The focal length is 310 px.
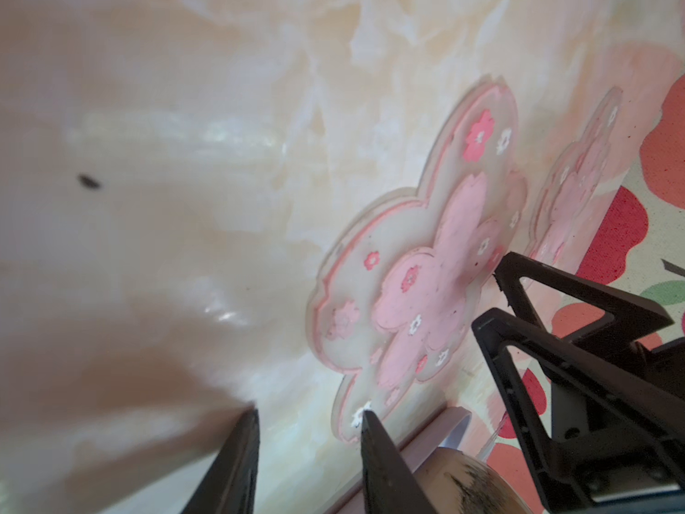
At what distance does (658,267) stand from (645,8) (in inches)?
16.71

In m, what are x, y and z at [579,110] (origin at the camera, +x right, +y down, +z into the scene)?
(0.140, -0.083, 0.199)

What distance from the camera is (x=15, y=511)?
54mm

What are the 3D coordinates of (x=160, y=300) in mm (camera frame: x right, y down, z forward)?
(-37, 8, 58)

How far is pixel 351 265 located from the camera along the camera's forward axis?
0.10 meters

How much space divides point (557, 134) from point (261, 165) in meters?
0.19

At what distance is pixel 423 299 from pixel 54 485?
132mm

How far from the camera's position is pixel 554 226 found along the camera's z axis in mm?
266

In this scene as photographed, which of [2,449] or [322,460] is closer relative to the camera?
[2,449]

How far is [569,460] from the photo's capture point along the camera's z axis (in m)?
0.14

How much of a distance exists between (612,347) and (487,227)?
96 millimetres

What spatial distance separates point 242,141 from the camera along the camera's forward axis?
0.06 metres

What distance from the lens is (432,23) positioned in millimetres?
82

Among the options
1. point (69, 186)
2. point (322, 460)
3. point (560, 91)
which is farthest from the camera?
point (560, 91)

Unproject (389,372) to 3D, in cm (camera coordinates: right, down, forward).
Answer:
(2.2, 5.2, 15.3)

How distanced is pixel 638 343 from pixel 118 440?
0.24 meters

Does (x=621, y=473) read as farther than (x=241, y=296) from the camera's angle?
Yes

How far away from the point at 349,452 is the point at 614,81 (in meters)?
0.28

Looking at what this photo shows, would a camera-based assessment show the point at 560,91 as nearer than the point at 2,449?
No

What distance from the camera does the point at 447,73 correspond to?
9.5 centimetres

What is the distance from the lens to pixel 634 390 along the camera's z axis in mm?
124

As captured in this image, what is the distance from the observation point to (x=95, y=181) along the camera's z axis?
4.3 cm

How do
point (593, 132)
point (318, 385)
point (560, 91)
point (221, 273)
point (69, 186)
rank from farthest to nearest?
point (593, 132)
point (560, 91)
point (318, 385)
point (221, 273)
point (69, 186)
